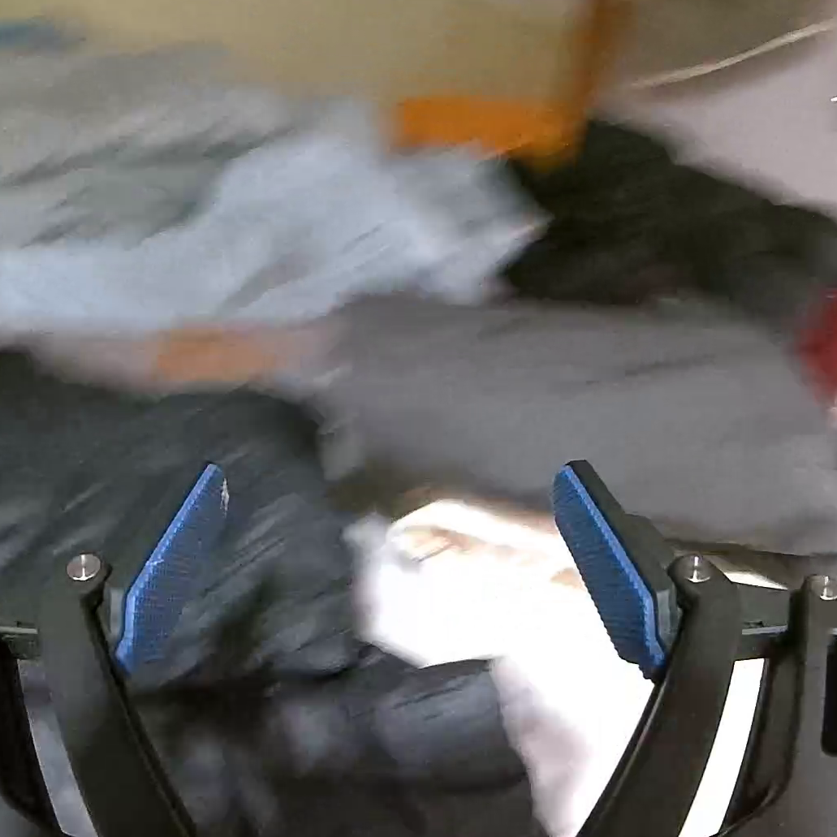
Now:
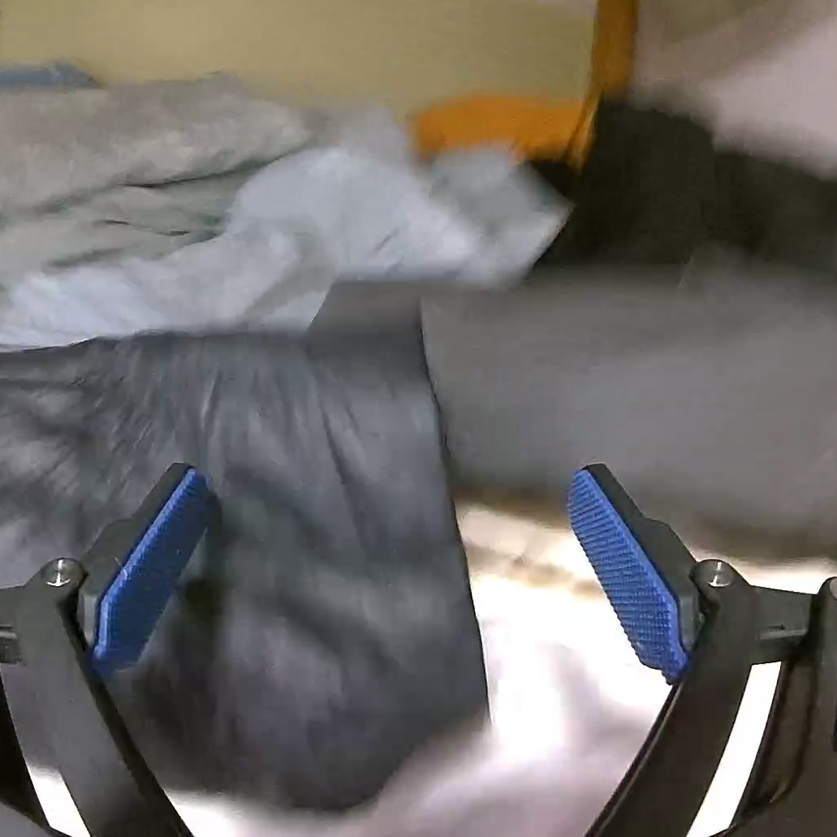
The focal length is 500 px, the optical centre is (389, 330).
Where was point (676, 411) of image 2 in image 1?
[641, 436]
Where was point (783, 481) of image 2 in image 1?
[729, 503]
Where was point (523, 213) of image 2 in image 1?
[493, 222]
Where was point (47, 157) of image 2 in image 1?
[25, 126]
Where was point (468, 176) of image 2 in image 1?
[439, 180]
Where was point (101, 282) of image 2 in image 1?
[73, 262]
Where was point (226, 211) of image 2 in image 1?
[201, 197]
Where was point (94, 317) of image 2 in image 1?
[69, 298]
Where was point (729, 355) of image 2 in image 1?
[688, 387]
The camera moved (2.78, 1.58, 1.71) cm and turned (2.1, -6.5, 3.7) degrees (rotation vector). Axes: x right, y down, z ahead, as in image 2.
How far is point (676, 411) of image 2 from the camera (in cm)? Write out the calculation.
In image 1: (641, 436)
Lens distortion: too large to triangulate
Depth ≈ 16.8 cm
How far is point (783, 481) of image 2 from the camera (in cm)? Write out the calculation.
In image 1: (729, 503)
Lens distortion: too large to triangulate
Depth ≈ 13.5 cm
